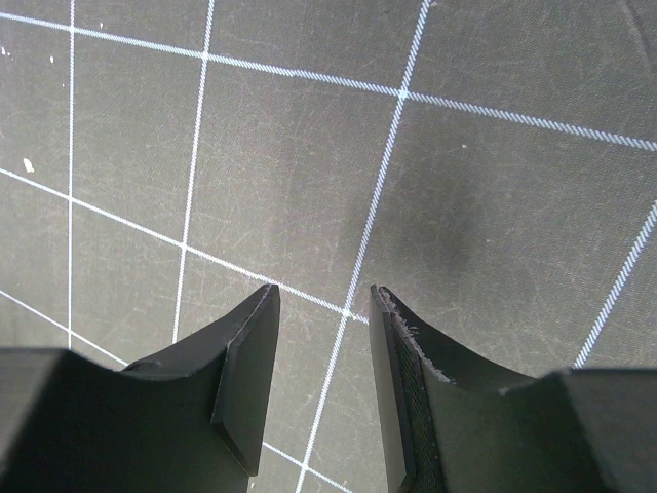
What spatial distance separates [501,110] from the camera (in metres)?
0.160

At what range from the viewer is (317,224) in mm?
204

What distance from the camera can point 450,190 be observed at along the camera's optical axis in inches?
6.88

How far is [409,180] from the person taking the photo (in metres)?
0.181

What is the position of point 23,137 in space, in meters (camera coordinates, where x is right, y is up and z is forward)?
(-0.221, 0.078, 0.286)

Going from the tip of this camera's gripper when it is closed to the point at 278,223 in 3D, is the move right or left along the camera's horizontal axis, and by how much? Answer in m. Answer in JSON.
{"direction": "left", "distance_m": 0.024}

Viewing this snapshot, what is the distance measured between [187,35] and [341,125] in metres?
0.101

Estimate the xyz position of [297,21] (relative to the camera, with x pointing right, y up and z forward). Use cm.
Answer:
(-1.5, 10.5, 18.6)

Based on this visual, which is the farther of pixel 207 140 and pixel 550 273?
pixel 207 140

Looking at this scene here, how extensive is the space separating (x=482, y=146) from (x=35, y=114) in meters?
0.293

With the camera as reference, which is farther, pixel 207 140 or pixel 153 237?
pixel 153 237

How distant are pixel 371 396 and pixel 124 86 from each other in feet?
0.749

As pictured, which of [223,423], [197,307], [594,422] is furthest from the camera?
[197,307]

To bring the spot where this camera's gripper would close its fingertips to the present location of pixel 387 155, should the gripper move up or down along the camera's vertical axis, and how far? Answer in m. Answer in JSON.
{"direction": "up", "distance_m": 0.059}

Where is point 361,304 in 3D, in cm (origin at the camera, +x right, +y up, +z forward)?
(1.6, -3.0, 20.4)

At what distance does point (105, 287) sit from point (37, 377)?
0.942ft

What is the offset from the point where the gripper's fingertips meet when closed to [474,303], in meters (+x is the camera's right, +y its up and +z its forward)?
(0.068, -0.008, 0.032)

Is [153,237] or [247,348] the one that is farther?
[153,237]

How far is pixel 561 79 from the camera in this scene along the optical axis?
149 mm

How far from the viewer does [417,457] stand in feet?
0.243

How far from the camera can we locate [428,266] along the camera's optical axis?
18.6 centimetres

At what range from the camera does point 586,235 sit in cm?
15.7

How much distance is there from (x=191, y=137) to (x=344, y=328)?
0.444 feet

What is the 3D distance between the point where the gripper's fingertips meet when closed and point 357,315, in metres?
0.062

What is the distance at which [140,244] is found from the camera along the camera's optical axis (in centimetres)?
26.1

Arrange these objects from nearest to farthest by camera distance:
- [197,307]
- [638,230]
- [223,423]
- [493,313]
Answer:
[223,423] → [638,230] → [493,313] → [197,307]

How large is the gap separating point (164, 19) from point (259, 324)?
0.639ft
